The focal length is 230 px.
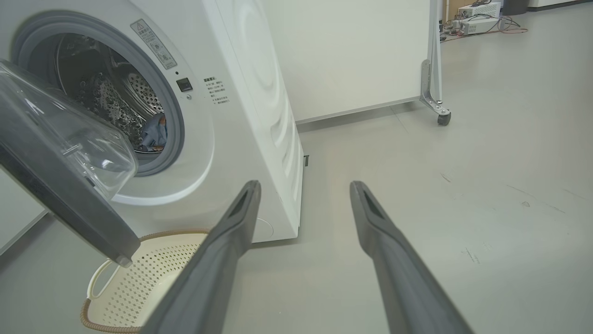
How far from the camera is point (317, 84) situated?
104.9 centimetres

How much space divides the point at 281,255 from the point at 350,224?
20.9cm

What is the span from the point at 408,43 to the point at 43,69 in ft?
3.713

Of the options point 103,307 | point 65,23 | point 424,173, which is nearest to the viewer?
point 65,23

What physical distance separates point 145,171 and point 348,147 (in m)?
0.737

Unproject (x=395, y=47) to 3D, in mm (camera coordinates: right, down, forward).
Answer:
(417, -571, 945)

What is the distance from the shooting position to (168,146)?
48.1 centimetres

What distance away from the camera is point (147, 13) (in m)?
0.322

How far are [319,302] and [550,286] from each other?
1.405 feet

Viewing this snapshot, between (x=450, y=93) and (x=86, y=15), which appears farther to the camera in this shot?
(x=450, y=93)

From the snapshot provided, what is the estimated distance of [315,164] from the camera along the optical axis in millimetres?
946

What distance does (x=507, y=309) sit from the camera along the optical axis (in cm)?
38.7

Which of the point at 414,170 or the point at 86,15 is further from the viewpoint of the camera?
the point at 414,170

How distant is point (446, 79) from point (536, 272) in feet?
3.852

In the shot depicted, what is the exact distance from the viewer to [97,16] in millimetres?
325

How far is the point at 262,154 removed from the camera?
47.0 centimetres

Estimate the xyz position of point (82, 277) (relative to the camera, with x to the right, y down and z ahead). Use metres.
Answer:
(-0.743, 0.321, 0.779)

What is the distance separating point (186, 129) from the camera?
463 mm

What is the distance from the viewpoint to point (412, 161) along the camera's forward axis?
0.783 metres

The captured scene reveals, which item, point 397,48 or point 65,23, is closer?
point 65,23

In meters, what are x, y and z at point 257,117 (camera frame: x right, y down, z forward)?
(-0.077, -0.138, 0.468)

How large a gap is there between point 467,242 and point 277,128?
530 millimetres

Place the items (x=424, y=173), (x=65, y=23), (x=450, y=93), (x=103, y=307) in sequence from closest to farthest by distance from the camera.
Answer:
(x=65, y=23) < (x=103, y=307) < (x=424, y=173) < (x=450, y=93)
